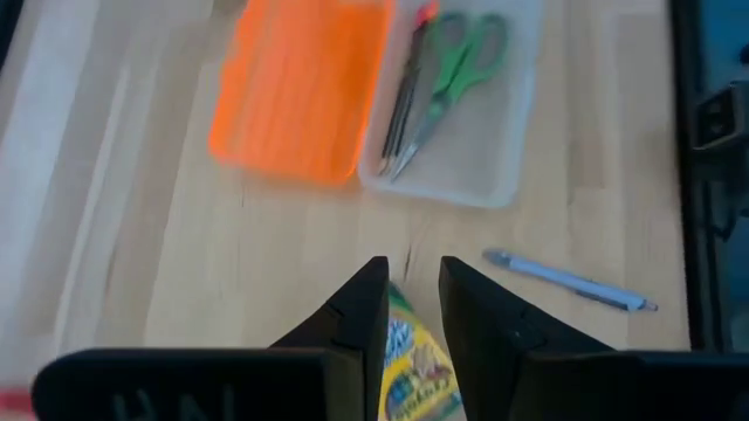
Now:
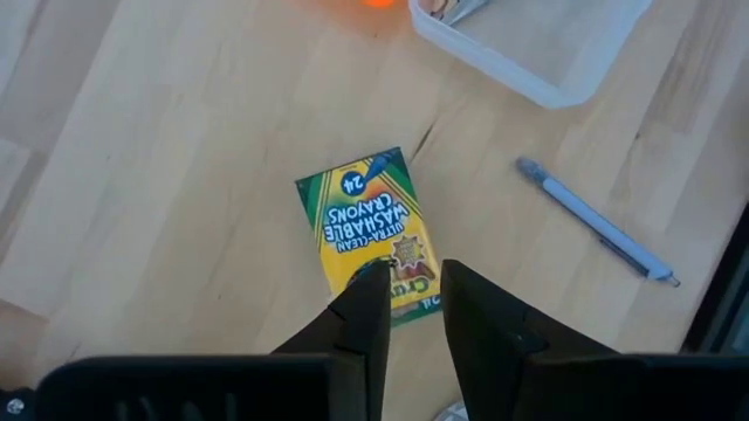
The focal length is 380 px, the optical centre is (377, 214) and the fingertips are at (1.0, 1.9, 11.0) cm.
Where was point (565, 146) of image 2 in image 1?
[517, 230]
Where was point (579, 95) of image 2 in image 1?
[508, 193]
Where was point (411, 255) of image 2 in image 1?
[427, 361]
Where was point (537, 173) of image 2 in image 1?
[503, 258]
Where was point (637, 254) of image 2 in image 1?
[610, 295]
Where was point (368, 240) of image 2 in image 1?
[389, 360]
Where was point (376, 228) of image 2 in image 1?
[392, 349]
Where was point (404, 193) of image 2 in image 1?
[404, 313]
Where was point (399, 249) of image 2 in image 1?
[416, 360]
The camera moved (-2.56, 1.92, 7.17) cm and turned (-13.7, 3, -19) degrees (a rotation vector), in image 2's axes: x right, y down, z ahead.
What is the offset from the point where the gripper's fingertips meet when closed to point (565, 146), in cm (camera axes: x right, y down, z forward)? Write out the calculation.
Same point in image 1: (517, 230)
Lens distortion: small
Without the rotation = (517, 230) rotated by (13.7, -3, 19) degrees = (498, 182)
Shift in x = 498 - 565 = -67 px
Pixels from centre = 498 - 377 = 121 px
Depth = (focal length * move right - pixels from centre * move ahead) / shift = (380 * (-2.56) - 121 * 7.17) / (-67) = (-972.8 - 867.57) / (-67) = -1840.37 / (-67) = 27.5 cm
Right of the camera = (x - centre x) * depth / focal length = (565 - 377) * 27.5 / 380 = 13.6 cm
Down from the camera = (y - centre y) * depth / focal length = (146 - 214) * 27.5 / 380 = -4.9 cm
From the fingertips = (right, down, depth) - fingertips = (13.6, -4.9, 27.5) - (1.0, 1.9, 11.0) = (12.6, -6.8, 16.5) cm
Between the fingers? no
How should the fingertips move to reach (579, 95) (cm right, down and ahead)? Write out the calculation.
Same point in image 1: (508, 193)
Lens distortion: small
Without the rotation = (508, 193) rotated by (13.7, -3, 19) degrees = (505, 144)
Shift in x = 505 - 579 = -74 px
Pixels from centre = 505 - 377 = 128 px
Depth = (focal length * move right - pixels from centre * move ahead) / shift = (380 * (-2.56) - 128 * 7.17) / (-74) = (-972.8 - 917.76) / (-74) = -1890.56 / (-74) = 25.5 cm
Right of the camera: about 13.7 cm
Down from the camera: about -8.1 cm
From the fingertips = (right, down, depth) - fingertips = (13.7, -8.1, 25.5) - (1.0, 1.9, 11.0) = (12.7, -10.0, 14.5) cm
Between the fingers? no
